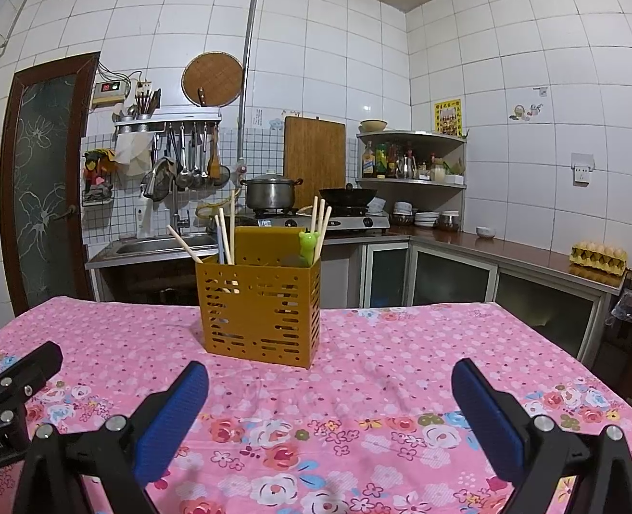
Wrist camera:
Relative to point (337, 500), point (364, 93) is further back by 172.4 centimeters.
Point (99, 404) appears at a camera distance of 23.4 centimeters.
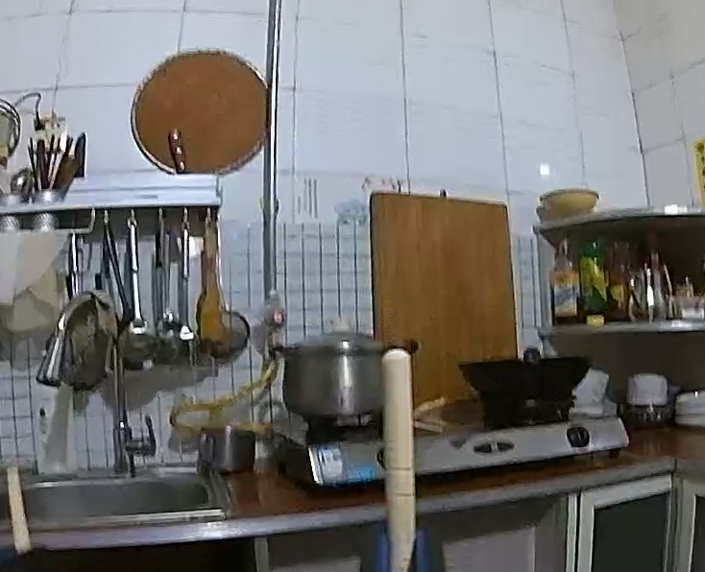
Point (344, 256) appears at a camera distance of 156.0 centimeters.
